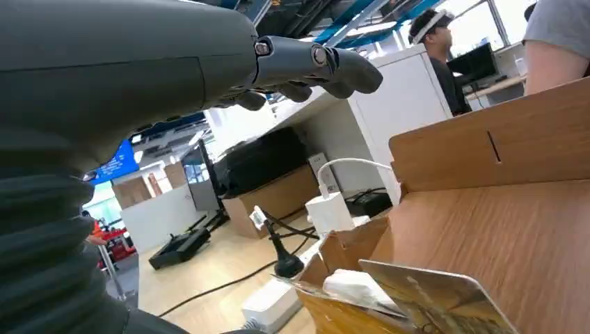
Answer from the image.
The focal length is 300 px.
**Question:** Not the pixel distance, the real one: how far is pixel (442, 24) from pixel (336, 272)? Give it in inches.
**Answer:** 62.1 inches

**Question:** What is the distance between the camera and pixel (436, 321)? Give it in inches.
**Answer:** 4.7 inches

**Question:** How far away from the viewer does pixel (442, 24) sit? Give it in inches.
**Answer:** 56.8 inches

**Question:** What's the depth of pixel (394, 283) in this frame? Give it in inches.
**Answer:** 4.8 inches

**Question:** Can you measure pixel (399, 276) to pixel (436, 321)? Give it in inches.
**Answer:** 1.1 inches

**Question:** Along the viewing direction, how far away is pixel (399, 276)? Give it in inches.
**Answer:** 4.5 inches

**Question:** Please compare pixel (336, 272) and pixel (493, 313) and say which is nearer to the camera.
**Answer:** Pixel (493, 313)

